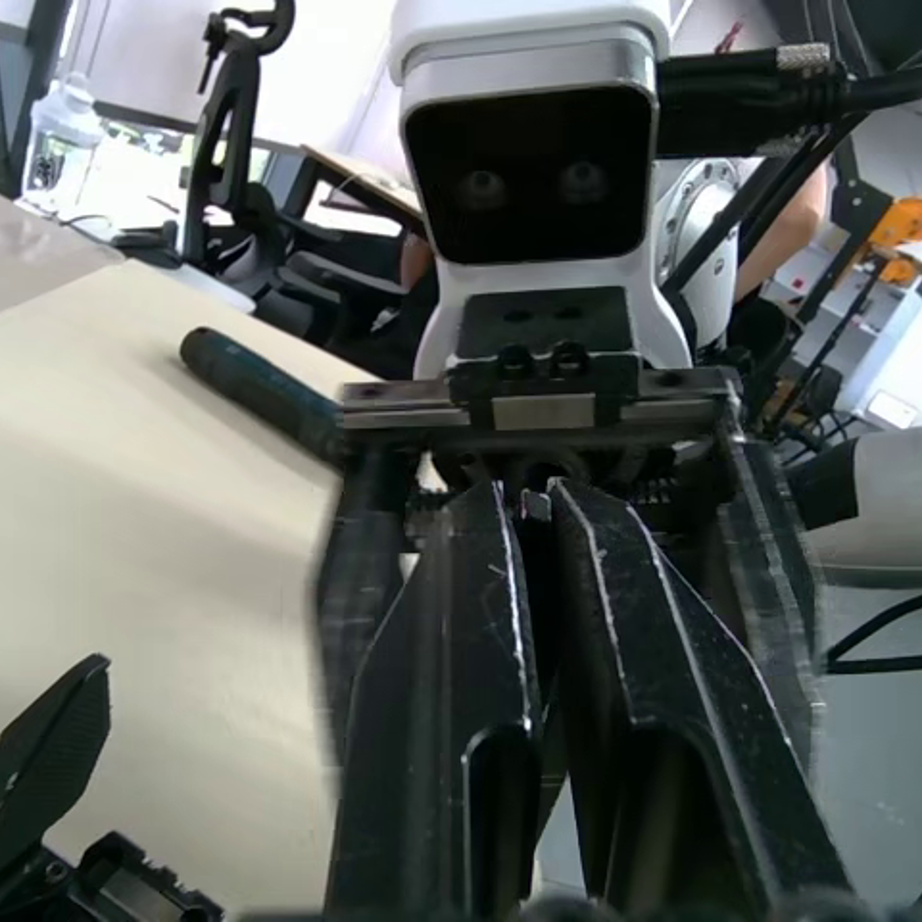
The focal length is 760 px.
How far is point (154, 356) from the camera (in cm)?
55.2
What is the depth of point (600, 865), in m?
0.066
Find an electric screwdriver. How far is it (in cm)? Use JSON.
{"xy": [260, 390], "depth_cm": 53.5}
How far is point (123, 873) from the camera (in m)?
0.161
